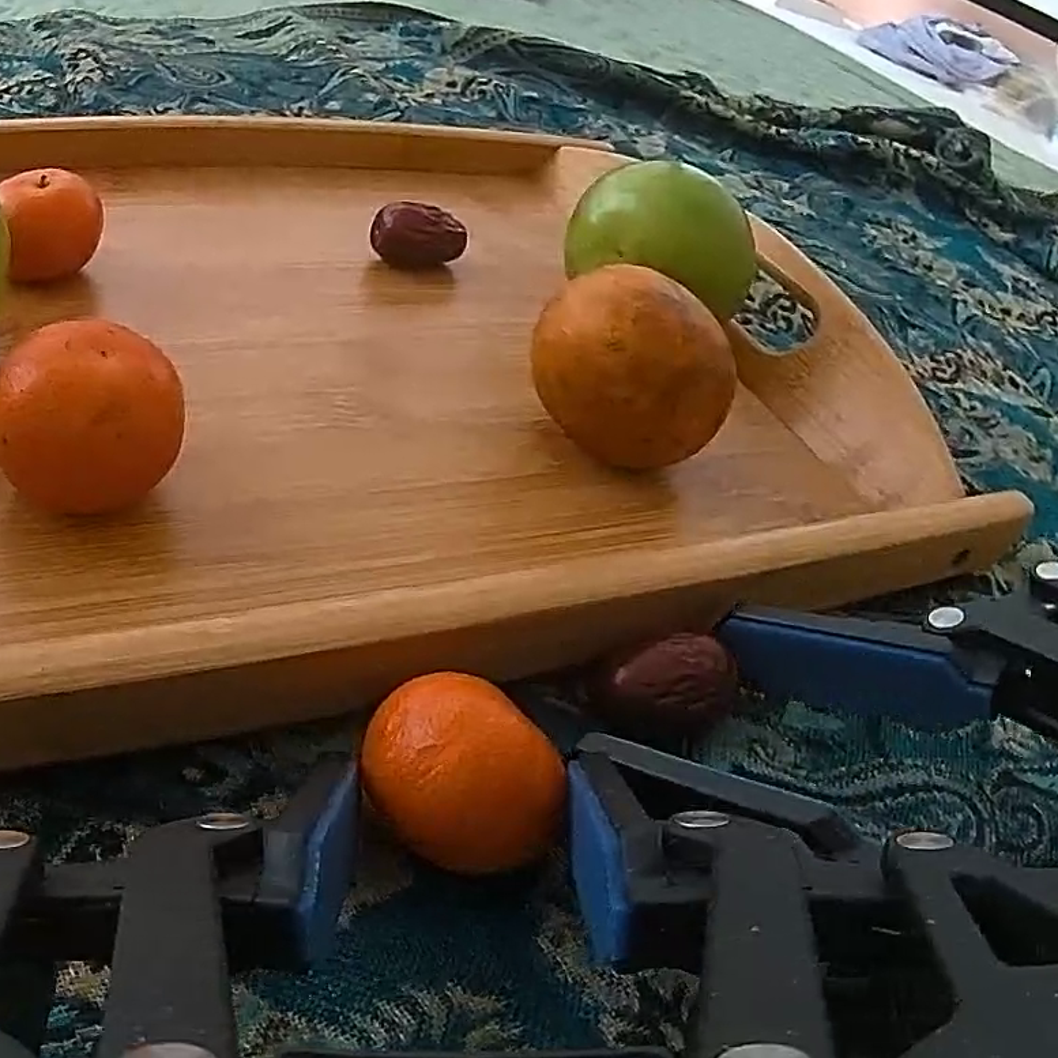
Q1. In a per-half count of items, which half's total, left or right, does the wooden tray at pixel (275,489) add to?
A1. Left.

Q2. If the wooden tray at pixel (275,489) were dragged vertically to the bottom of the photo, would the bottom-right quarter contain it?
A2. No.

